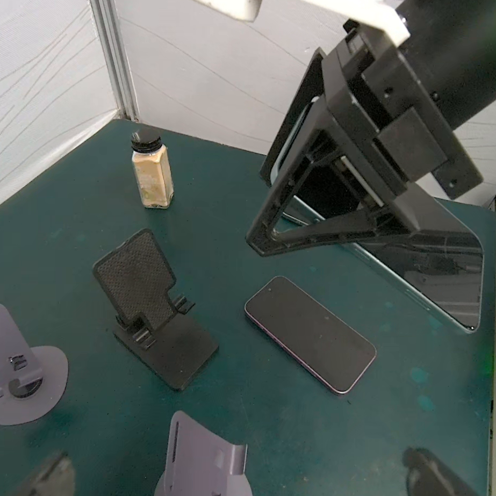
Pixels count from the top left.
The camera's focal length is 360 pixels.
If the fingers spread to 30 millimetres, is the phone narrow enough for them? No.
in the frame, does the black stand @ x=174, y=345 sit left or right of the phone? Left.
